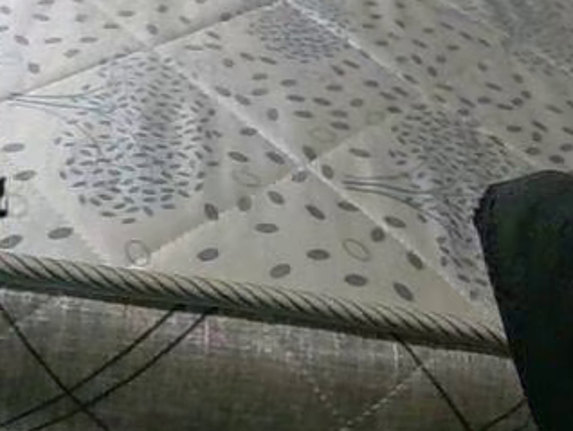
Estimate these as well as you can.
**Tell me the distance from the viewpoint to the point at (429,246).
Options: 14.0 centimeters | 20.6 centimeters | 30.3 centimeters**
30.3 centimeters

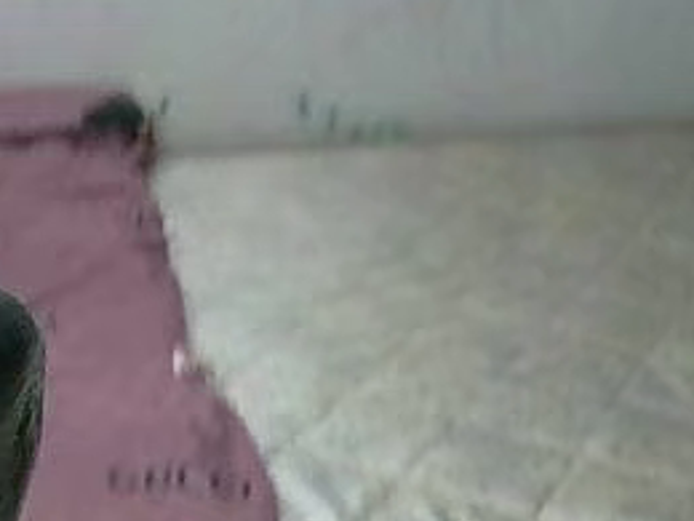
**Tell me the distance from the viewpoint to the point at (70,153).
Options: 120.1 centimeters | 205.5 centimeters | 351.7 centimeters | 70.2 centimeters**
120.1 centimeters

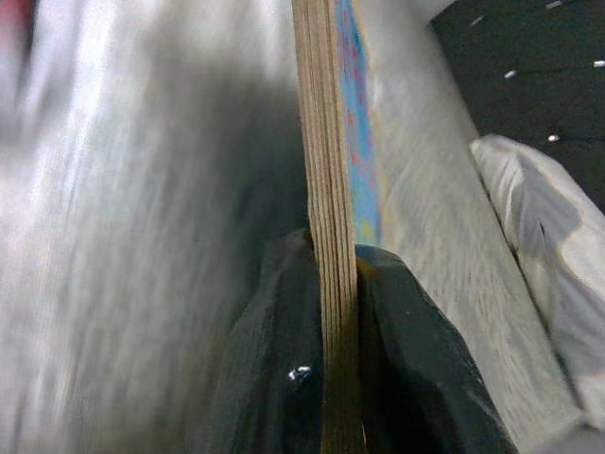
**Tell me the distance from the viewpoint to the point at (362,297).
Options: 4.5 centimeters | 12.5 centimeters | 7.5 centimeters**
7.5 centimeters

